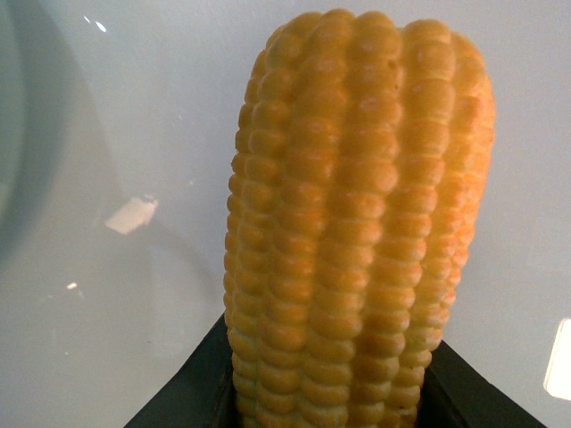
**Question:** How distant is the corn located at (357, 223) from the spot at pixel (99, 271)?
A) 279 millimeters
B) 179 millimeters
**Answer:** B)

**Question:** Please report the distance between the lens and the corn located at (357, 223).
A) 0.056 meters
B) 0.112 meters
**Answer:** A)

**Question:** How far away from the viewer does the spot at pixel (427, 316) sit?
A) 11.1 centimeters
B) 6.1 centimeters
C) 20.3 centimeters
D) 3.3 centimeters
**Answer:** B)

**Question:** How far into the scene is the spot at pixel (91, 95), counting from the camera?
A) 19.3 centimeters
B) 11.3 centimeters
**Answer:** A)

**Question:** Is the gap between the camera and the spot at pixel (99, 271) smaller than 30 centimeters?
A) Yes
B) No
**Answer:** A)

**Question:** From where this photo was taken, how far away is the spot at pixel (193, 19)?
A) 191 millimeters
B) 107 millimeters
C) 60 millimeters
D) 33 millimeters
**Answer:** A)

